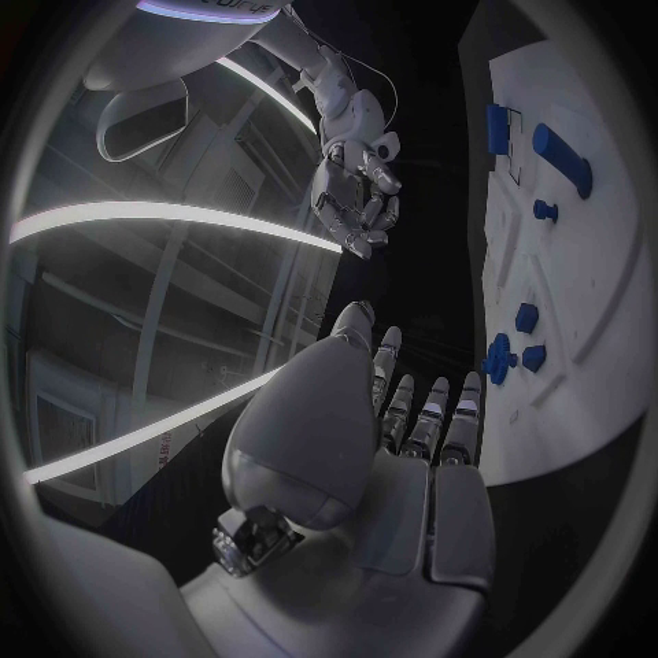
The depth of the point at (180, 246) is 1888 millimetres.
